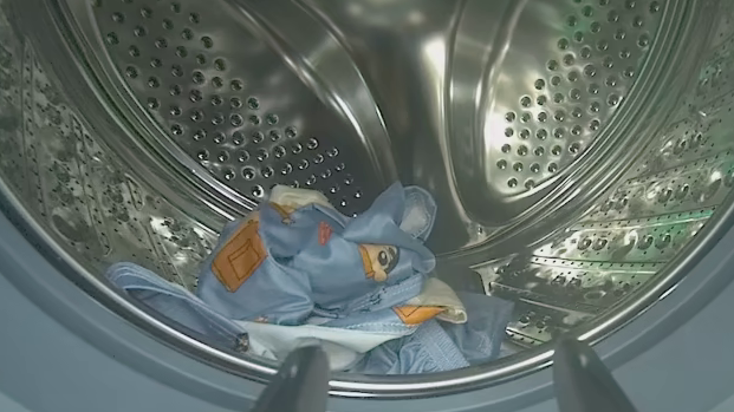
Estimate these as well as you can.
depth from camera for the surface at (10, 405)
1) 88 mm
2) 125 mm
3) 177 mm
3) 177 mm
Estimate the camera's range to the clothes at pixel (329, 267).
1) 344 mm
2) 157 mm
3) 72 mm
1) 344 mm
Please tell me the depth of the drum at pixel (528, 79) as seen from the camera.
1) 499 mm
2) 706 mm
1) 499 mm
Distance to the surface at (462, 142) exceeds distance to the surface at (349, 337) by how much?
1) 113 mm
2) 38 mm
3) 66 mm
4) 196 mm
4) 196 mm
Estimate depth: the surface at (629, 7).
1) 295 mm
2) 474 mm
3) 762 mm
4) 1226 mm
2) 474 mm
